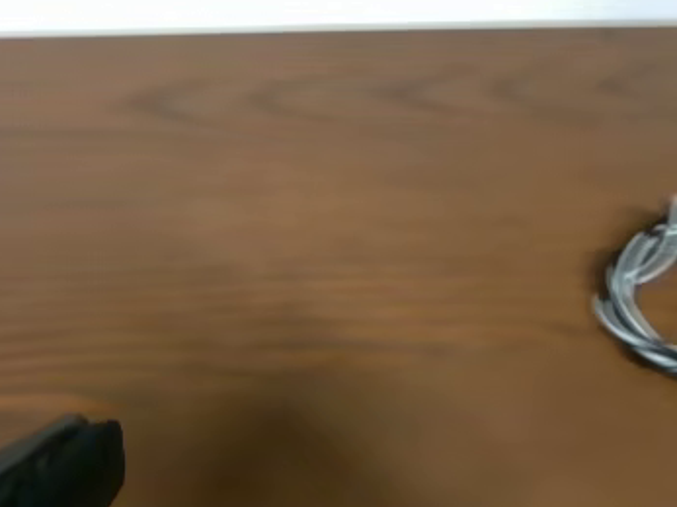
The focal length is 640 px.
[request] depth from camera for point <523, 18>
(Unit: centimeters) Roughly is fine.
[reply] That's 60 centimeters.
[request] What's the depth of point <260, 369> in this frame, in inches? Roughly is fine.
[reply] 14 inches or so.
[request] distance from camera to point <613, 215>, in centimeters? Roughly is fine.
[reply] Looks like 44 centimeters.
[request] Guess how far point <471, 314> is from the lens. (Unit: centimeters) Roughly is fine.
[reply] It's 38 centimeters away.
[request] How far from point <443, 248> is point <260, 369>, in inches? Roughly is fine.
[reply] Roughly 6 inches.
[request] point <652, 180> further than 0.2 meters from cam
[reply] Yes
